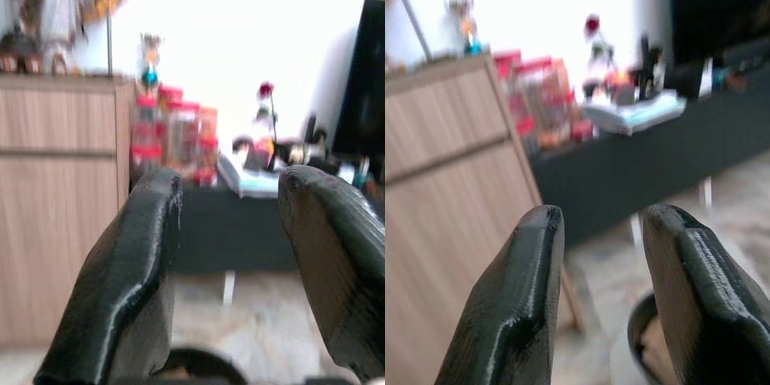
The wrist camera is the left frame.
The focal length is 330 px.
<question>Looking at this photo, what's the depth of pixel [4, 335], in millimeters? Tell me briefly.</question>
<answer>From the viewpoint of this photo, pixel [4, 335] is 1034 millimeters away.</answer>
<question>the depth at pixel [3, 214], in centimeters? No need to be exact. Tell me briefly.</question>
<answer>Measured from the camera, pixel [3, 214] is 88 centimeters away.</answer>
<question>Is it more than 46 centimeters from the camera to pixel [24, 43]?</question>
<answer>yes</answer>
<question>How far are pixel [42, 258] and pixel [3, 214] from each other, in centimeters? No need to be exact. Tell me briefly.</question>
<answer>The direct distance between pixel [42, 258] and pixel [3, 214] works out to 16 centimeters.</answer>
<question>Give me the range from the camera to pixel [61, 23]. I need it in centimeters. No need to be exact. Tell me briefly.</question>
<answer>Along the camera's viewing axis, pixel [61, 23] is 101 centimeters out.</answer>
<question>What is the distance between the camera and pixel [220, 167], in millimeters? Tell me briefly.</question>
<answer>In this image, the depth of pixel [220, 167] is roughly 1267 millimeters.</answer>
